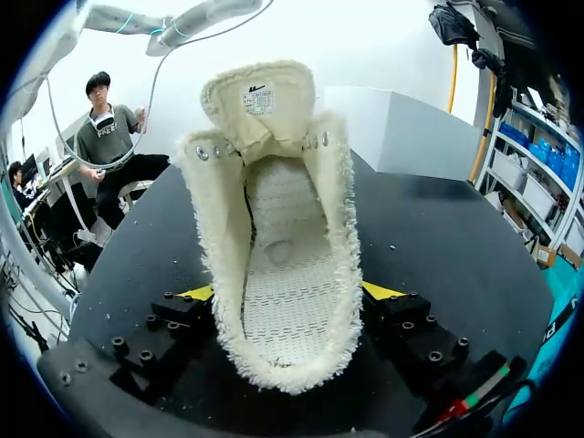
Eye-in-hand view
Q: Depth estimate for the white box located at x=411, y=128, please.
A: Approximately 252 millimetres.
Q: Please compare the point at x=241, y=158 and the shoe located at x=284, y=264 and say which is nearer to the camera.
A: The shoe located at x=284, y=264.
Q: I want the one farther from the camera, the point at x=373, y=79 or the point at x=270, y=215.
A: The point at x=373, y=79.
Q: ok so the point at x=295, y=107 and the point at x=363, y=248, which one is further away from the camera in this shot
A: The point at x=363, y=248.
Q: How far is the shoe located at x=284, y=264 located from the white box located at x=411, y=128?
A: Approximately 298 millimetres.
Q: From this vantage point, how far off is the point at x=276, y=283?
A: Approximately 120 millimetres.
Q: I'm checking: the point at x=365, y=370 further than 40 millimetres from the camera? Write 1 for yes and 0 for no.
A: 1
Q: How far is it from the point at x=363, y=248 over to the point at x=241, y=158?
A: Approximately 137 millimetres.
